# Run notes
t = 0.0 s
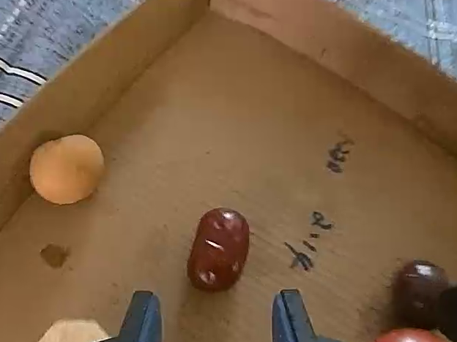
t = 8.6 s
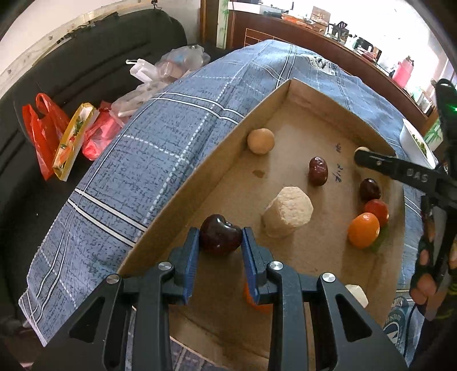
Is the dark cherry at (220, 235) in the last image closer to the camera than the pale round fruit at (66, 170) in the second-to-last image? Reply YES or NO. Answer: YES
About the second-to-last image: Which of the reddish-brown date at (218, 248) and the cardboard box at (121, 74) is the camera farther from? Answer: the cardboard box
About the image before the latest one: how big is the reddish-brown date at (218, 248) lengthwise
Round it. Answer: 3cm
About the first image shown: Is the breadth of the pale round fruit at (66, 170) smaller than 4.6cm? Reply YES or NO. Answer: YES
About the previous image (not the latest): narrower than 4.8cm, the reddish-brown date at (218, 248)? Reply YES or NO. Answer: YES
